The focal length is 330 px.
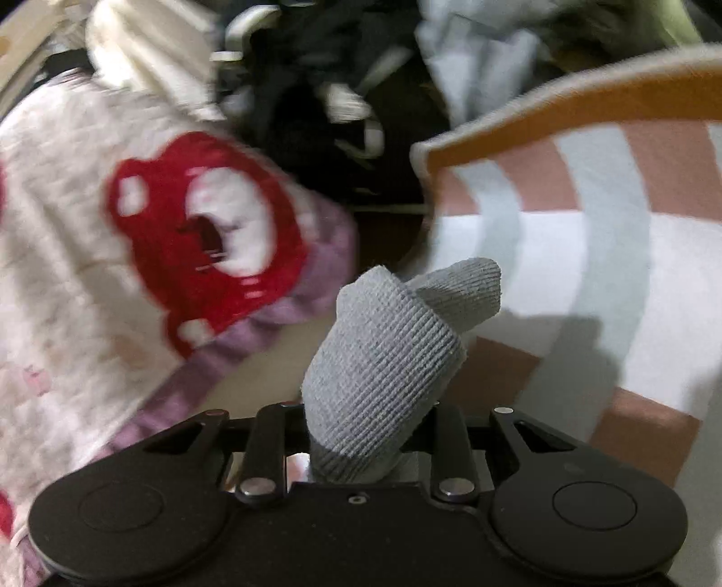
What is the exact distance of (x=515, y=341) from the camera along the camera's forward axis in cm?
23.5

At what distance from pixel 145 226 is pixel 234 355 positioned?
0.16 meters

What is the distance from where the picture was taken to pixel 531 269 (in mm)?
261

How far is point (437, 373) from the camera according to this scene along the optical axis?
0.09m

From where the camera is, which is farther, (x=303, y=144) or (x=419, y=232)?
(x=419, y=232)

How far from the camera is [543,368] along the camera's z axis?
0.665ft

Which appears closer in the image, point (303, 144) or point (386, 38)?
point (386, 38)

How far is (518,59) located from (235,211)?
262mm

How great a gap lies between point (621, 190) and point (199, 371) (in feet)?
1.33

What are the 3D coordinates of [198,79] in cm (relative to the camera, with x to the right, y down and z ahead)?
(-39.3, -57.8, 62.4)

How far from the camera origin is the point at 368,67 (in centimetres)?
23.8

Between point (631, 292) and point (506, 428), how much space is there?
0.597 ft

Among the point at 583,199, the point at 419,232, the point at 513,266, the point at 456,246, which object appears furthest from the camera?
the point at 419,232

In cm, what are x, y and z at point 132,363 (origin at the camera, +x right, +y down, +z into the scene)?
(-22.2, 5.2, 28.0)

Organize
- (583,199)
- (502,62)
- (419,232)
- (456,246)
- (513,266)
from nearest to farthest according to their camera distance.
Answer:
(502,62), (583,199), (513,266), (456,246), (419,232)

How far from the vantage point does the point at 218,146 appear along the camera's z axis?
27.5 centimetres

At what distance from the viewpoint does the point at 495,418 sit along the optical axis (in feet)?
0.28

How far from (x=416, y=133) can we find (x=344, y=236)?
5.31 inches

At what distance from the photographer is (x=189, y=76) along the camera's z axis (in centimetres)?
61.6

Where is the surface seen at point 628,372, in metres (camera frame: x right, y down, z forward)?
(0.167, 0.037, 0.152)

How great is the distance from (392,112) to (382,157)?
7.4 centimetres

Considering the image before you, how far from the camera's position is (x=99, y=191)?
0.25m

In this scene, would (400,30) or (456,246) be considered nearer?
(400,30)
